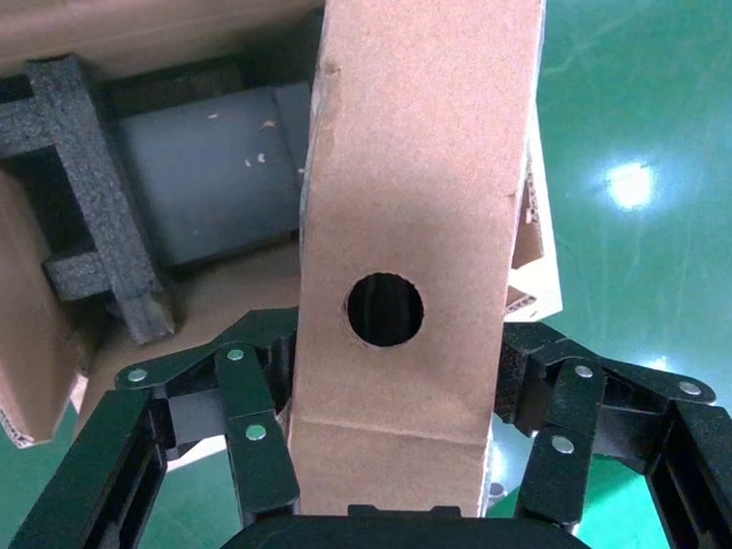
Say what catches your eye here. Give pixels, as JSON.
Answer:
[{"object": "box", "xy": [411, 205]}]

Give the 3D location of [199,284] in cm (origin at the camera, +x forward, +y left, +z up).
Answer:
(55.5, 18.8, -1.1)

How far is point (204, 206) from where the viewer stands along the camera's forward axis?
21.96 inches

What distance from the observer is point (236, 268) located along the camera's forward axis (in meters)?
0.573

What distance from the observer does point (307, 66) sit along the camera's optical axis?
0.545 m

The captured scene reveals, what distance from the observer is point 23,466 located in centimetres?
60.9

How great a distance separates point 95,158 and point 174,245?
0.506 feet

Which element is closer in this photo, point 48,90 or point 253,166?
point 48,90

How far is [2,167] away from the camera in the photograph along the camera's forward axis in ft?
1.360

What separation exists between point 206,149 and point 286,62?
135 millimetres

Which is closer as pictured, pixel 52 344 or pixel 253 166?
pixel 52 344

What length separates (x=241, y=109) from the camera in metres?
0.545

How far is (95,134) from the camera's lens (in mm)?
415

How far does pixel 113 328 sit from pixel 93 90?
0.235 meters

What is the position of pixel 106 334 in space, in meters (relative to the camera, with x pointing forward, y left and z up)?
(0.502, 0.267, -0.062)

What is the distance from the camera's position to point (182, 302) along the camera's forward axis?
1.729 ft

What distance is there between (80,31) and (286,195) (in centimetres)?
26.5
